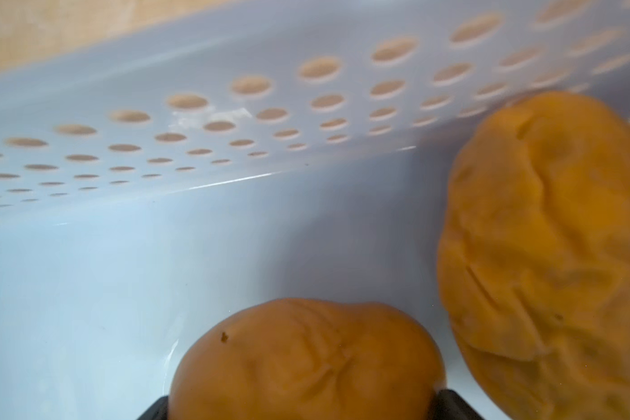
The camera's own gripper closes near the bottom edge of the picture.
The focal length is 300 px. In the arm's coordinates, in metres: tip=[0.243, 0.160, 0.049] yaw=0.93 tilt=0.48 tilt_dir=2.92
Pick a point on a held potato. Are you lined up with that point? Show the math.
Held potato: pixel (303, 382)
Going straight down, the gripper lands at: (310, 412)
Gap right in the image ≈ 0.003 m
Gap up in the image ≈ 0.018 m
Image right, in the arm's axes = (cos(yaw), sin(yaw)) = (cos(0.93), sin(0.93)) = (0.598, 0.802)
Image up, in the arm's axes = (-sin(yaw), cos(yaw)) = (-0.802, 0.598)
Move = gap right × image right + gap up × image up = 0.003 × (0.598, 0.802) + 0.018 × (-0.802, 0.598) = (-0.013, 0.013) m
Goal = tip + move = (0.243, 0.160) + (-0.013, 0.013) = (0.230, 0.173) m
Distance to move = √((-0.013)² + 0.013²) = 0.018 m
Lined up (within 0.02 m)? 0.018 < 0.02, so yes
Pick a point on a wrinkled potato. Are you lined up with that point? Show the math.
Wrinkled potato: pixel (559, 270)
Going straight down, the gripper lands at: (310, 412)
Gap right in the image ≈ 0.062 m
Gap up in the image ≈ 0.045 m
Image right, in the arm's axes = (cos(yaw), sin(yaw)) = (cos(0.93), sin(0.93)) = (0.598, 0.802)
Image up, in the arm's axes = (-sin(yaw), cos(yaw)) = (-0.802, 0.598)
Move = gap right × image right + gap up × image up = 0.062 × (0.598, 0.802) + 0.045 × (-0.802, 0.598) = (0.001, 0.077) m
Goal = tip + move = (0.243, 0.160) + (0.001, 0.077) = (0.244, 0.237) m
Distance to move = √(0.001² + 0.077²) = 0.077 m
Lined up (within 0.02 m)? 0.077 ≥ 0.02, so no
